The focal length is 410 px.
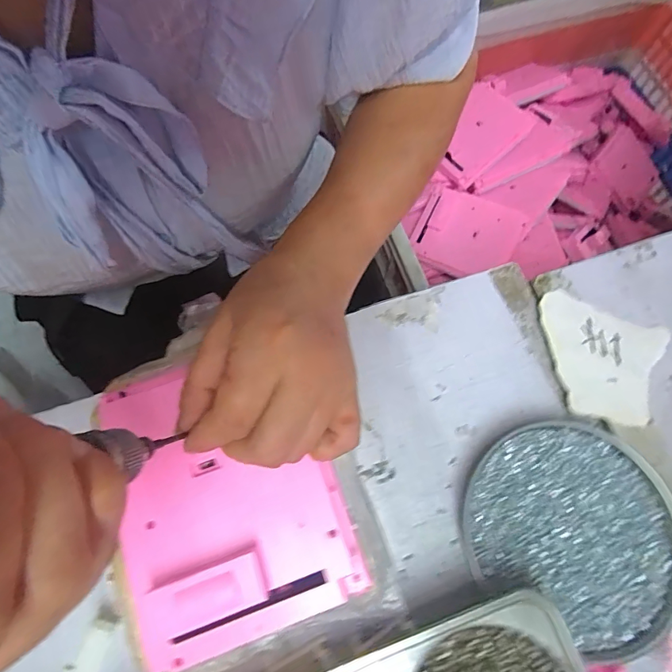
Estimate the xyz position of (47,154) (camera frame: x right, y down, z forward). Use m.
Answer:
(-0.128, -0.081, 0.178)

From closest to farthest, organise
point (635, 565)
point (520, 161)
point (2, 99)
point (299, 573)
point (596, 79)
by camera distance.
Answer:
point (2, 99), point (299, 573), point (635, 565), point (520, 161), point (596, 79)

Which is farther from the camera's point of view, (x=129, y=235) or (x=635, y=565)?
(x=635, y=565)

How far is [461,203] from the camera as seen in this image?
682 mm

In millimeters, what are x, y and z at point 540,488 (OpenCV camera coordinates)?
(142, 106, 293)

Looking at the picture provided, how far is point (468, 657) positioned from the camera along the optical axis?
9.50 inches

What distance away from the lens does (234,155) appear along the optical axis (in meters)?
0.239

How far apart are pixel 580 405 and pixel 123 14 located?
1.170 feet

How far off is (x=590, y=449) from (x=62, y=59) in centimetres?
37.0

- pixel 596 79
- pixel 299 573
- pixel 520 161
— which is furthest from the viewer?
pixel 596 79

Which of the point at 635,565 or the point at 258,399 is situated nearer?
the point at 258,399

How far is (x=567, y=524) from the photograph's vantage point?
0.939 ft

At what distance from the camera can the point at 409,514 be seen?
0.294m

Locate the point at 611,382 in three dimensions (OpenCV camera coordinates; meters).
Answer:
(0.207, 0.035, 0.313)

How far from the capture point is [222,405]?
18.5cm

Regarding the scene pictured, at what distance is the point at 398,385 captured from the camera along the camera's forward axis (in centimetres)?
32.2

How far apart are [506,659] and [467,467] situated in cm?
10.7

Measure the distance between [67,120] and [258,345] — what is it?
0.127m

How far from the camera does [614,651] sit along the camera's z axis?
25.8 centimetres

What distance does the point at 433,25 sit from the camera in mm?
233

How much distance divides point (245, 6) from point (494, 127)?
63.9 cm

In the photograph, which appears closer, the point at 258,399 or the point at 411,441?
the point at 258,399

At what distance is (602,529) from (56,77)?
39.6cm
